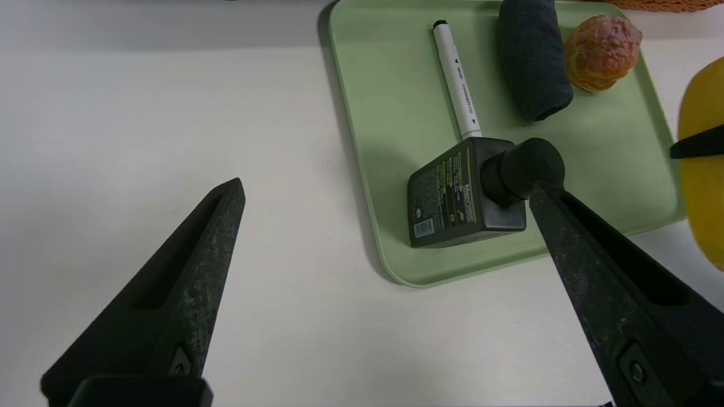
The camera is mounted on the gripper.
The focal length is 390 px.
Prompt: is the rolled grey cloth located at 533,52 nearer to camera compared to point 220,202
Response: nope

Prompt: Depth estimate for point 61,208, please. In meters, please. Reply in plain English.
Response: 0.256 metres, roughly.

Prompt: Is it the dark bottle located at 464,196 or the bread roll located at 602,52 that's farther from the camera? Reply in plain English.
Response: The bread roll is further away.

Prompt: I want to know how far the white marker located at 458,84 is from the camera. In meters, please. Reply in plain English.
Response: Looks like 0.360 metres.

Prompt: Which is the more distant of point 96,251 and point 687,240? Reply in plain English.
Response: Point 687,240 is the more distant one.

